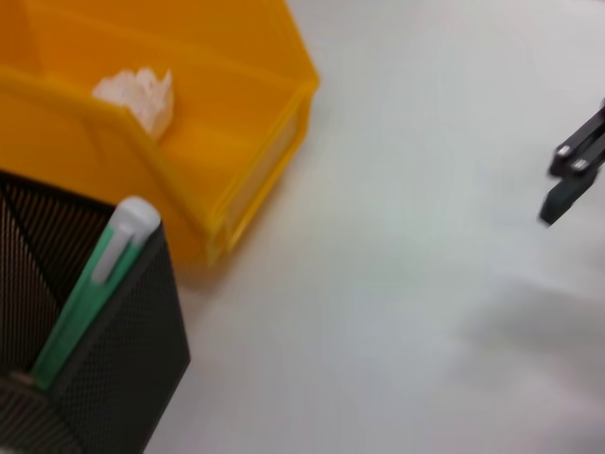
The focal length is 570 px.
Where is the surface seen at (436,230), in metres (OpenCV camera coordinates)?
(0.090, 0.001, 0.369)

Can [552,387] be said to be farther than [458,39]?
No

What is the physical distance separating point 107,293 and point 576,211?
0.312 meters

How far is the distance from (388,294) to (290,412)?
9.1 centimetres

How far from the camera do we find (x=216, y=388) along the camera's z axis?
0.943 ft

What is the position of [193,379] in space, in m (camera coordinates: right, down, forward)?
(-0.051, 0.076, 0.290)

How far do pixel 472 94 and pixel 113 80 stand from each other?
10.95 inches

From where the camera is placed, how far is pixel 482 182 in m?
0.402

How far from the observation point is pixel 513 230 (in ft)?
1.226

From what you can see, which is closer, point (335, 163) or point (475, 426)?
point (475, 426)

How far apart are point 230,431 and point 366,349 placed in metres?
0.083

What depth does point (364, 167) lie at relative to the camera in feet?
1.325

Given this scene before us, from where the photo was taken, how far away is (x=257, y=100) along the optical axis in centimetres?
36.7

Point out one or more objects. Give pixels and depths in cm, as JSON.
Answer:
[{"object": "green-and-white glue stick", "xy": [95, 278], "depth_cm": 22.0}]

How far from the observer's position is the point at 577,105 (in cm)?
47.0

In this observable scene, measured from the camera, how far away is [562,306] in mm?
335

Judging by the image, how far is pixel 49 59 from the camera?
40.3cm

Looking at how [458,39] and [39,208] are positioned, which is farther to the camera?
[458,39]
